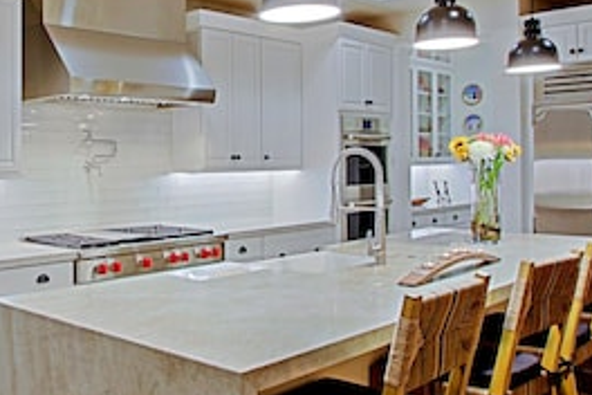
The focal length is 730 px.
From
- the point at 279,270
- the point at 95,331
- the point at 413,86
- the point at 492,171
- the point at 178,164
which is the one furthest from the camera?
the point at 413,86

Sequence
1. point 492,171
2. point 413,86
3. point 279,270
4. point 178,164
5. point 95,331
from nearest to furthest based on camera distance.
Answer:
point 95,331
point 279,270
point 492,171
point 178,164
point 413,86

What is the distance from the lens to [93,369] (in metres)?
1.98

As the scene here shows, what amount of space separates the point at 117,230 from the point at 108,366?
2860mm

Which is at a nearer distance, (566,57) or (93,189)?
(93,189)

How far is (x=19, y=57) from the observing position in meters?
3.91

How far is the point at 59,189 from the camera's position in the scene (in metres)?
4.49

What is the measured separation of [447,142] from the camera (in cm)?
679

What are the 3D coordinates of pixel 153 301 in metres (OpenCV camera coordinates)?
(-0.47, 0.34, 2.36)

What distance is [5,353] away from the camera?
226 centimetres

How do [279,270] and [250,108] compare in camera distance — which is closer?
[279,270]

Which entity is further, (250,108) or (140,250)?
(250,108)

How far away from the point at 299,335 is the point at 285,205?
4.17 meters

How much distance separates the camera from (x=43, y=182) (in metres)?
4.40

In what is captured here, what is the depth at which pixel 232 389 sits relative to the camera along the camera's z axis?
5.49 ft

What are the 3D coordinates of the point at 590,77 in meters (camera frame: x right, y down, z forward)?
(2.08, -0.88, 5.79)

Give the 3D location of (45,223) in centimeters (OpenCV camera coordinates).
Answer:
(-157, 17, 441)

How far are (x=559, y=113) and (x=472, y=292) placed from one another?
4248 millimetres

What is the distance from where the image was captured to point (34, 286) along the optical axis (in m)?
3.64

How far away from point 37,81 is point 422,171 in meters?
3.88

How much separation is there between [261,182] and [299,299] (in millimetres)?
3682

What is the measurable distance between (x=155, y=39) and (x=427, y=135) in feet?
9.20

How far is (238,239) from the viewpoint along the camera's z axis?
492 cm
